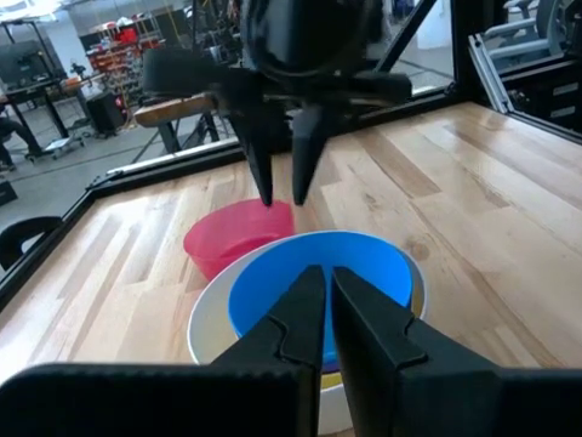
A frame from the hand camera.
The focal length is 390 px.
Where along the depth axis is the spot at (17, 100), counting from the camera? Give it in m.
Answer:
The camera is separated from the spot at (17, 100) by 3.758 m.
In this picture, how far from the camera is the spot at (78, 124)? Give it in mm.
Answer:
Relative to the camera, the spot at (78, 124) sits at a depth of 4042 mm.
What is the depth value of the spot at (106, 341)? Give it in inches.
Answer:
In this image, the depth of the spot at (106, 341) is roughly 15.1 in.
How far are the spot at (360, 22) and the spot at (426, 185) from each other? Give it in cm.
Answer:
The segment joining the spot at (360, 22) and the spot at (426, 185) has a length of 30.8 cm.
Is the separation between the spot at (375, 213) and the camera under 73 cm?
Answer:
yes
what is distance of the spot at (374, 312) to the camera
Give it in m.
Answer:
Measured from the camera, the spot at (374, 312) is 0.075 m away.
